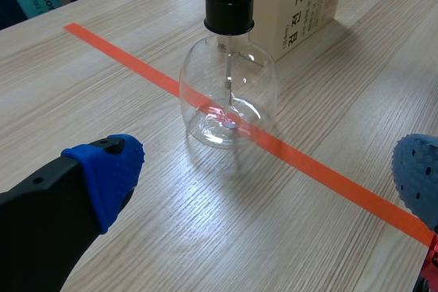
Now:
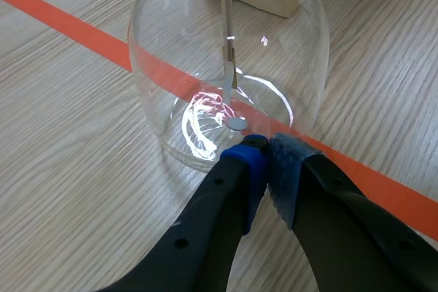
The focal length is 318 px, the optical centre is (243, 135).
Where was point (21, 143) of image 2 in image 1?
[105, 127]
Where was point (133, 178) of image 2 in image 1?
[170, 148]
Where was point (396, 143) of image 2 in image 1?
[319, 141]
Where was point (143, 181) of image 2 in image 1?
[175, 150]
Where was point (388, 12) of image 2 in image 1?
[331, 67]
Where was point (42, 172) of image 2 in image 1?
hidden
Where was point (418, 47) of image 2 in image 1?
[344, 90]
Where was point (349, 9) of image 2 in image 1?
[307, 63]
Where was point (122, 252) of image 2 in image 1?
[164, 183]
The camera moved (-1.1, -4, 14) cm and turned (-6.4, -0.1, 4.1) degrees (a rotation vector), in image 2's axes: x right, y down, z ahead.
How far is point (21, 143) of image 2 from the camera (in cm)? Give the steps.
Match in image 1: (105, 127)
Lens distortion: small
Without the rotation = (105, 127) rotated by (6.4, 0.1, -4.1) degrees = (103, 101)
Disparity in x = 103 - 21 = 82 px
Pixels from centre = 103 - 243 = -140 px
Depth = (focal length * move right - pixels from centre * move ahead) / disparity = (318 * (-1.1) - (-140) * 14) / 82 = (-349.8 - (-1960)) / 82 = 1610.2 / 82 = 19.6 cm
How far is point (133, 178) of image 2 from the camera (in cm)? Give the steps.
Match in image 1: (170, 148)
Lens distortion: small
Without the rotation = (170, 148) rotated by (6.4, 0.1, -4.1) degrees = (170, 118)
Disparity in y = 118 - 178 = -60 px
Pixels from centre = 118 - 135 = -17 px
Depth = (focal length * move down - pixels from centre * move ahead) / disparity = (318 * (-4) - (-17) * 14) / (-60) = (-1272 - (-238)) / (-60) = -1034 / (-60) = 17.2 cm
